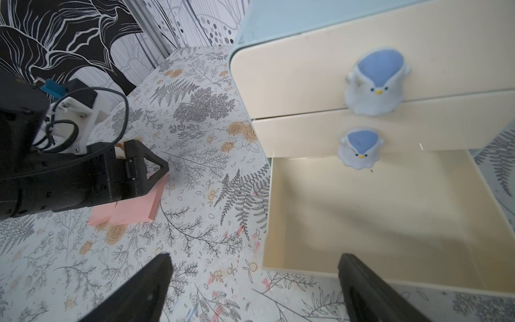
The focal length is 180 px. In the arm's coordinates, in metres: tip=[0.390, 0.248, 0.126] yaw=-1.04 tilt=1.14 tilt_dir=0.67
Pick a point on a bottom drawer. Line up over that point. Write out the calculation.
Bottom drawer: pixel (375, 212)
Where the gripper would land: (287, 286)
Offset right in the picture ≈ 0.098 m
Offset up in the picture ≈ 0.058 m
Picture right, in the arm's axes = (cos(yaw), sin(yaw)) = (cos(-1.04), sin(-1.04)) = (0.506, -0.862)
Picture up, in the arm's axes = (-sin(yaw), cos(yaw)) = (0.862, 0.506)
Move = offset right * picture right + offset up * picture up = 0.098 * (0.506, -0.862) + 0.058 * (0.862, 0.506) = (0.100, -0.055) m
Target = tip + move = (0.390, 0.248) + (0.100, -0.055) = (0.490, 0.193) m
Distance to move = sqrt(0.100^2 + (-0.055)^2) = 0.114 m
Lined up before moving (within 0.02 m)? 0.114 >= 0.02, so no
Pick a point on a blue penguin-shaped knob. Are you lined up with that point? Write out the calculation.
Blue penguin-shaped knob: pixel (374, 80)
Where the gripper would land: (287, 286)
Offset right in the picture ≈ 0.072 m
Offset up in the picture ≈ 0.066 m
Picture right, in the arm's axes = (cos(yaw), sin(yaw)) = (cos(-1.04), sin(-1.04)) = (0.506, -0.862)
Picture up, in the arm's axes = (-sin(yaw), cos(yaw)) = (0.862, 0.506)
Move = offset right * picture right + offset up * picture up = 0.072 * (0.506, -0.862) + 0.066 * (0.862, 0.506) = (0.093, -0.029) m
Target = tip + move = (0.390, 0.248) + (0.093, -0.029) = (0.483, 0.219) m
Distance to move = sqrt(0.093^2 + (-0.029)^2) = 0.097 m
Lined up (within 0.02 m)? 0.097 >= 0.02, so no
